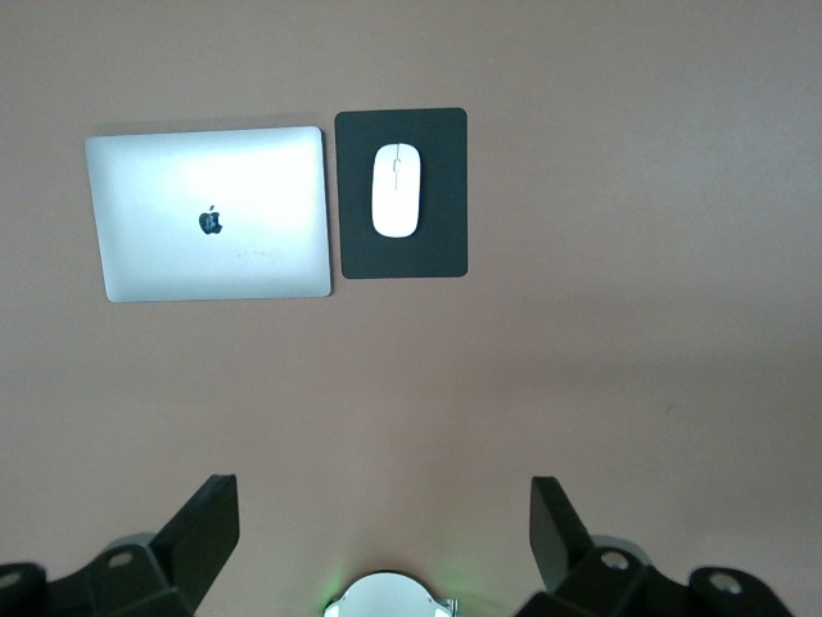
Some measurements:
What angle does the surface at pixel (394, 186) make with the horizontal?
Roughly 2°.

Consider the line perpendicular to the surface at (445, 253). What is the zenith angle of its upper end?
Roughly 1°.

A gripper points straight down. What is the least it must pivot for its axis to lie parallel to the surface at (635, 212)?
Roughly 90°.

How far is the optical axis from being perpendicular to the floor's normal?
Roughly 80°.

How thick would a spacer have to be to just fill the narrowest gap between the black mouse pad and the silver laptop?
Roughly 15 mm.

